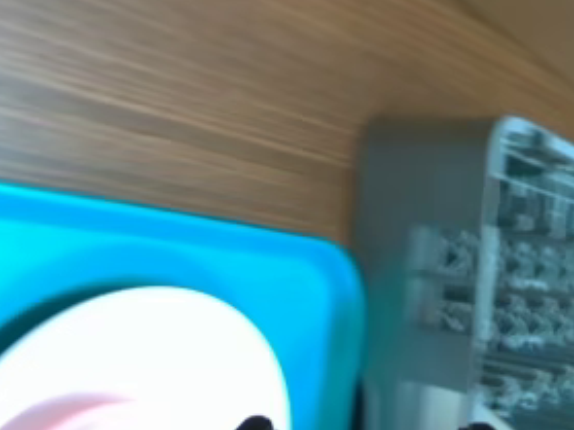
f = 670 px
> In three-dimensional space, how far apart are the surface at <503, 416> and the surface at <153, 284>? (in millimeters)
about 356 mm
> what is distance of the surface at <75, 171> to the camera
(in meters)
about 0.318 m
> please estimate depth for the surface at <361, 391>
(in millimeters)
about 425 mm
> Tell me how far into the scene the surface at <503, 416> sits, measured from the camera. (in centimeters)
about 55.5 cm
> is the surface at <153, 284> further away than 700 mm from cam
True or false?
false
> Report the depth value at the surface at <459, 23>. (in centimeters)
about 53.1 cm
